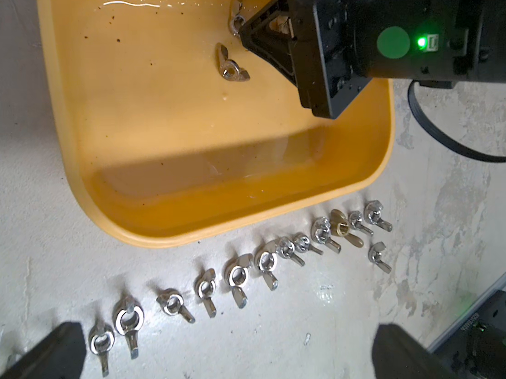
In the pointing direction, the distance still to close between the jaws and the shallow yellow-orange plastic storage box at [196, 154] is 15.4 centimetres.
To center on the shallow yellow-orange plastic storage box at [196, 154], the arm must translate left.
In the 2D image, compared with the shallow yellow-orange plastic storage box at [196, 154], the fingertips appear lower.
